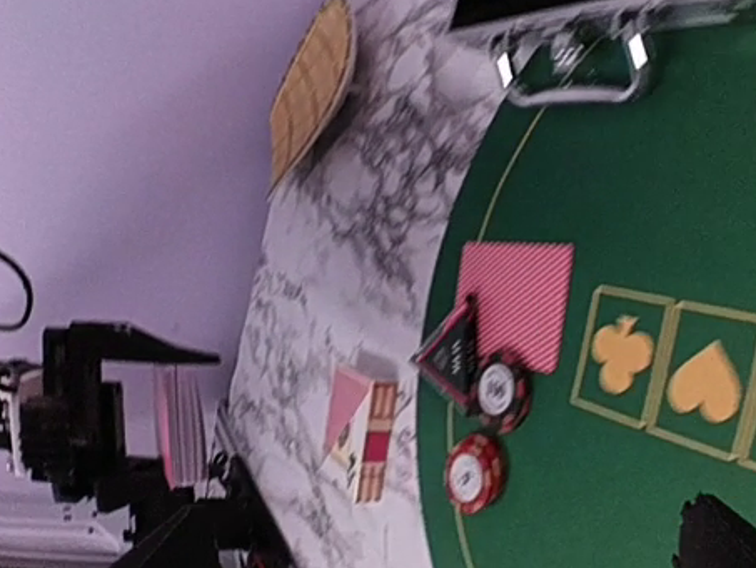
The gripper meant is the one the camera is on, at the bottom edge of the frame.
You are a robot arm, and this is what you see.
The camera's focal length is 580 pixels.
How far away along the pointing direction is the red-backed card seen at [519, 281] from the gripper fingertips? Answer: 8.1in
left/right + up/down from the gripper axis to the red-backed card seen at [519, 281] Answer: 1.6in right, 2.4in down
